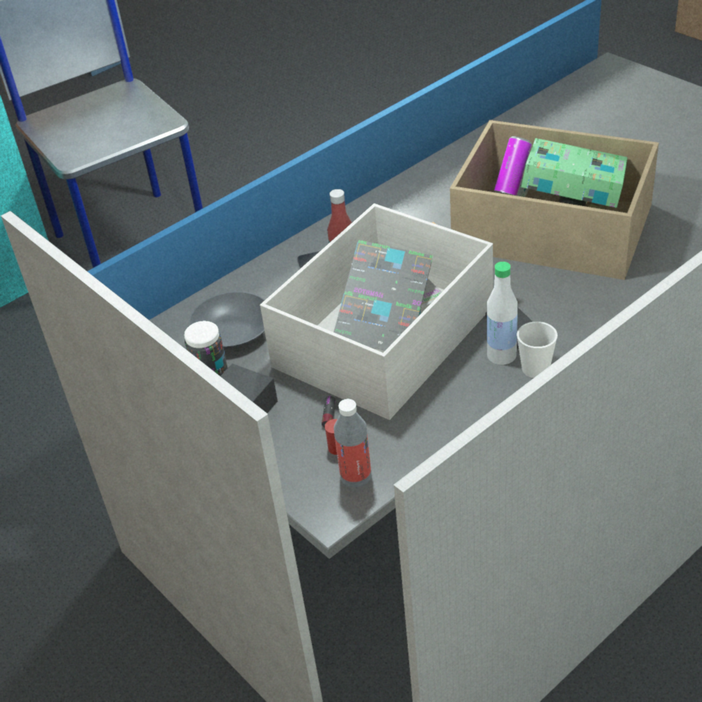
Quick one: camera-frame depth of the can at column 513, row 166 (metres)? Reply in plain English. It's 2.5 m away.
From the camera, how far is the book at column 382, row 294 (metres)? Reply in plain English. Close to 2.3 m.
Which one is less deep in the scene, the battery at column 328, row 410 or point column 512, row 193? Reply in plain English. Pretty sure it's the battery at column 328, row 410.
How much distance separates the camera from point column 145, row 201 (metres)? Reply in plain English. Roughly 4.0 m.
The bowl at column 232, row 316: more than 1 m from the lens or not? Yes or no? Yes.
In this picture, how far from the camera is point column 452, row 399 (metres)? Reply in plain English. It's 2.2 m away.
